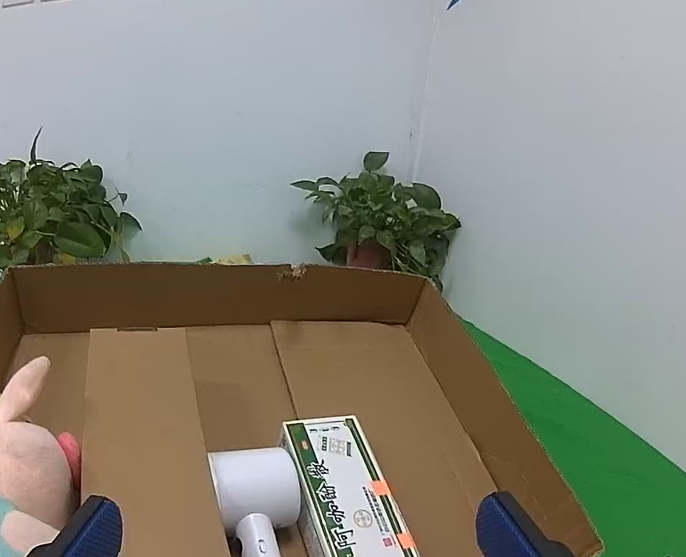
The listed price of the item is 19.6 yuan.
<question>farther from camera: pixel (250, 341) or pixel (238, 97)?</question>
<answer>Pixel (238, 97)</answer>
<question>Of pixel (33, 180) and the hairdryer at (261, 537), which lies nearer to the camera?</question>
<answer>The hairdryer at (261, 537)</answer>
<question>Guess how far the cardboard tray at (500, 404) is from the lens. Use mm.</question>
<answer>419 millimetres</answer>
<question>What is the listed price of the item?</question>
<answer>19.6 yuan</answer>
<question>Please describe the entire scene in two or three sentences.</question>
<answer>An open cardboard box holds a white hairdryer, a white and green box with printed characters, and part of a plush toy at the left edge. Two leafy potted plants stand behind it against pale walls, and a green surface is visible to the right. Two dark blue gripper fingers appear at the bottom of the view.</answer>
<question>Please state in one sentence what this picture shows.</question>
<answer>The picture shows a gripper's view into an open cardboard box containing several items, with leafy plants and pale walls in the background.</answer>
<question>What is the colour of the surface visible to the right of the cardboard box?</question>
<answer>The surface is green.</answer>
